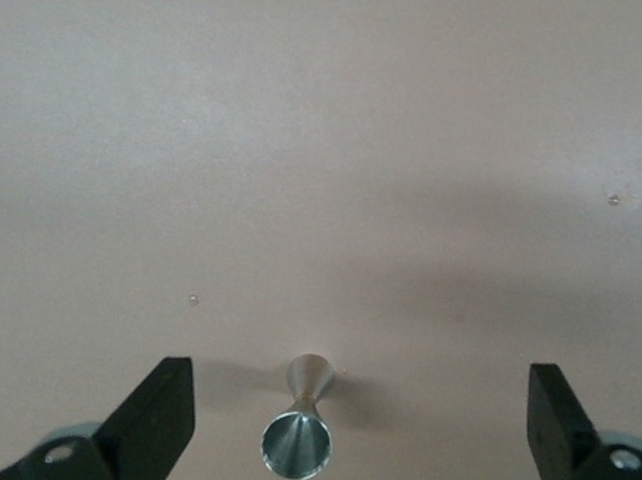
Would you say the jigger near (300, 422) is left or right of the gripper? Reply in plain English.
In this image, the jigger near (300, 422) sits on the gripper's left.
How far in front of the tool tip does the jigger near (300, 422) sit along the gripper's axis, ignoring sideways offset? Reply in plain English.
The gripper's remaining advance to be level with the jigger near (300, 422) is 224 mm.
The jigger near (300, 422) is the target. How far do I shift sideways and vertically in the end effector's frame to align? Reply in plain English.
In the end effector's frame, pointing the fingers straight at the jigger near (300, 422) calls for a shift of 58 mm left and 132 mm down.
